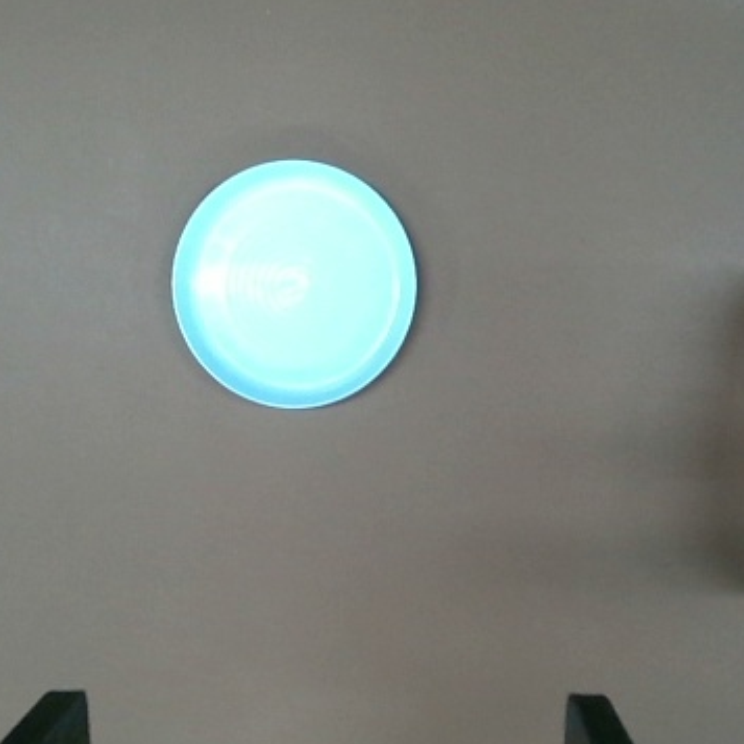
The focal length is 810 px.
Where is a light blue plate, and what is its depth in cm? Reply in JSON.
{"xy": [294, 274], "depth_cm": 62.1}
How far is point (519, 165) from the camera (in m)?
0.613
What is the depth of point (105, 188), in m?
0.625
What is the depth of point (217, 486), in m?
0.650
